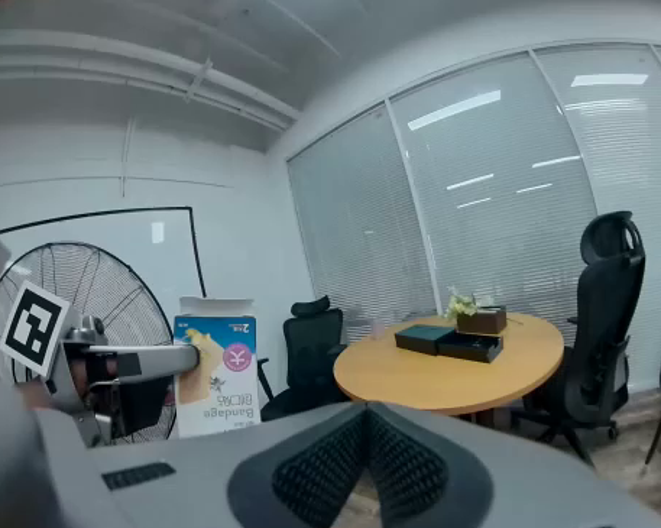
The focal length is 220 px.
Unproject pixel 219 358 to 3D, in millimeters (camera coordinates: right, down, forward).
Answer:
(-118, 93, 205)

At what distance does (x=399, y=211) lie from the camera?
1480 millimetres

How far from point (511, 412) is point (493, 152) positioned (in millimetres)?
1601

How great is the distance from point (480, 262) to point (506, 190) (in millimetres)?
474

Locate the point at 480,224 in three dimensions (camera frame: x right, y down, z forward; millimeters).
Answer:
(904, -266, 1145)

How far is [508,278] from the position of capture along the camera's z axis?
1.043 metres

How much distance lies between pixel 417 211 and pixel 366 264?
0.542 meters

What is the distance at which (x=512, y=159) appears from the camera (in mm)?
991

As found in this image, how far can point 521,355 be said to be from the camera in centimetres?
49.3

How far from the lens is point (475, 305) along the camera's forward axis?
82.0 cm

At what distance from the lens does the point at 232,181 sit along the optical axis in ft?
6.297

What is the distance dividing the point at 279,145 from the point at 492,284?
7.421ft

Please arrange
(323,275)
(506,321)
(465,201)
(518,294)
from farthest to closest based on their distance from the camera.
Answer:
(323,275) > (465,201) > (518,294) > (506,321)

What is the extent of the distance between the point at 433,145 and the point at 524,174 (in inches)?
24.05

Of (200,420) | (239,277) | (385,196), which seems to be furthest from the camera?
(239,277)

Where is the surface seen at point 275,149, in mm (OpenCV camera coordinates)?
(-585, -1186, 2191)

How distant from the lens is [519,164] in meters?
0.965

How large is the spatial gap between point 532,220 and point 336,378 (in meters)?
1.357

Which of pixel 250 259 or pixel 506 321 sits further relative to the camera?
pixel 250 259

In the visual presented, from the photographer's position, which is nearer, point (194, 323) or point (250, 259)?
point (194, 323)

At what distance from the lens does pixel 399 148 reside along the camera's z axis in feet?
4.730

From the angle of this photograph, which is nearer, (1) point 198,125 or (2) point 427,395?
(2) point 427,395

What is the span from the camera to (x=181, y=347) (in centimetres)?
18.5
